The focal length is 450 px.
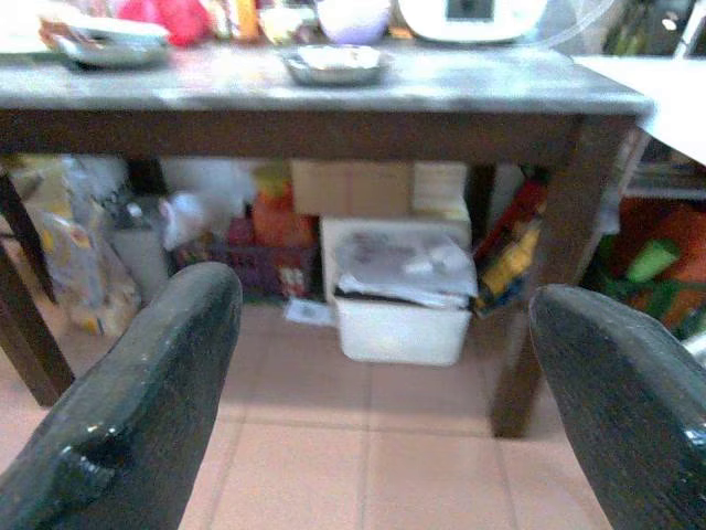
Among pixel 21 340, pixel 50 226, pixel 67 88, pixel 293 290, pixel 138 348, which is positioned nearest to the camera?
pixel 138 348

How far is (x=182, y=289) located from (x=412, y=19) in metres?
0.951

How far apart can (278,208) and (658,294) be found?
38.03 inches

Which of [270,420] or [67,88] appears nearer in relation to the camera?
[67,88]

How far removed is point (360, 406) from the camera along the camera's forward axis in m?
1.048

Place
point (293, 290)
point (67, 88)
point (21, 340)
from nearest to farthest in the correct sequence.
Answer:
1. point (67, 88)
2. point (21, 340)
3. point (293, 290)

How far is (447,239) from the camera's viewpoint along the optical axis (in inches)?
44.23

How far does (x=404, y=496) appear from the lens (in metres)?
0.877

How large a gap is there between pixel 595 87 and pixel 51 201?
1.269m

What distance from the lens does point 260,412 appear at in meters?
1.034

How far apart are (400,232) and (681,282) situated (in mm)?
653

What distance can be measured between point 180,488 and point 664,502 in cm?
7.2

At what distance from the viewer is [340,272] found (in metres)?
1.056

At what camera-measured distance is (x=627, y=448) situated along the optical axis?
69 millimetres

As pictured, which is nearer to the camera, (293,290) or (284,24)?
(284,24)

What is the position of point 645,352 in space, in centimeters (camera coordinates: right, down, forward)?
(4.4, 1.4, 6.9)

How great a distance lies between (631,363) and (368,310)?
978 mm

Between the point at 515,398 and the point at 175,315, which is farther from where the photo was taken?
the point at 515,398

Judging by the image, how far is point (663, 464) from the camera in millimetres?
61

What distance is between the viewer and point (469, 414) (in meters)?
1.031

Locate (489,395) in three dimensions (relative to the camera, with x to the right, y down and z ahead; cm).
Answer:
(31.4, 31.8, 107.7)

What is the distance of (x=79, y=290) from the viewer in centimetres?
113.1

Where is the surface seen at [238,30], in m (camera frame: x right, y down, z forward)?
(-0.245, -0.477, 0.903)
